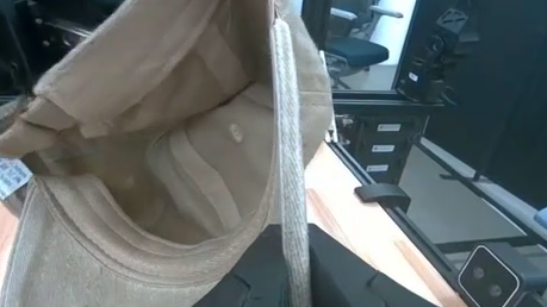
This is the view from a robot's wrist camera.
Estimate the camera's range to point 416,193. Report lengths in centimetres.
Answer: Roughly 209.9 centimetres.
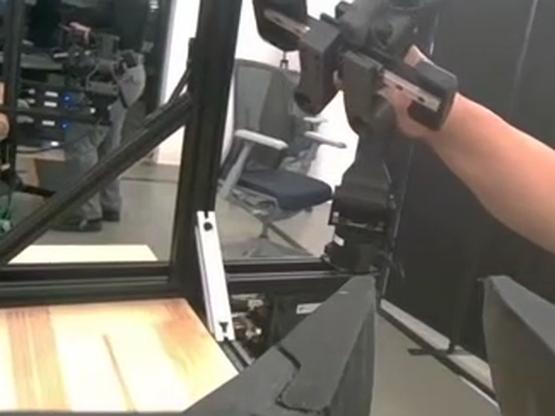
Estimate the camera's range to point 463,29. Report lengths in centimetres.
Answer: Roughly 226.4 centimetres.
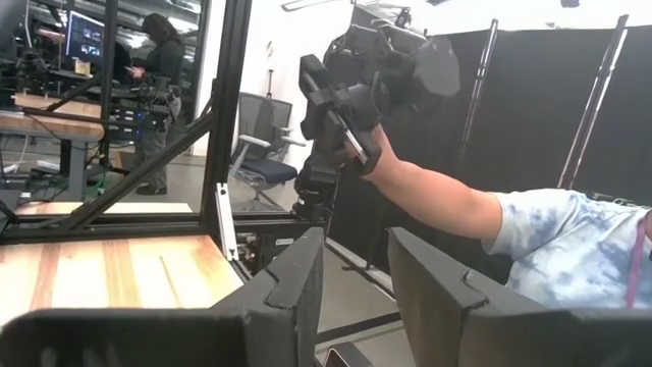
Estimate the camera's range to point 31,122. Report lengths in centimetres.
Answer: Roughly 146.0 centimetres.
